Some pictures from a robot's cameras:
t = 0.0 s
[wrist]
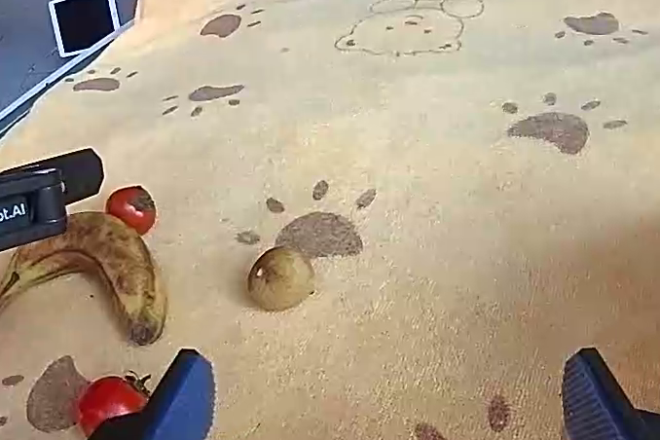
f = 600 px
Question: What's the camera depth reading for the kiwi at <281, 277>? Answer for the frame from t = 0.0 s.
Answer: approximately 24.6 cm

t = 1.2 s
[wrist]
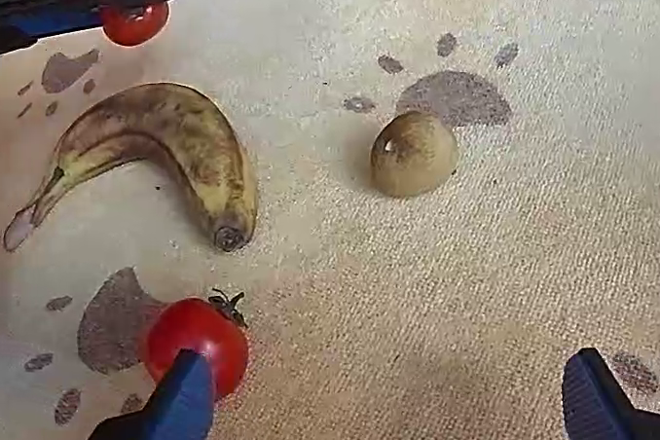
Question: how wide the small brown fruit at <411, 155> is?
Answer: approximately 3.0 cm

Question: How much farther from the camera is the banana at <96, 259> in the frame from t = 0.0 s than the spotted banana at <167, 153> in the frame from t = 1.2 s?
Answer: 5.7 cm

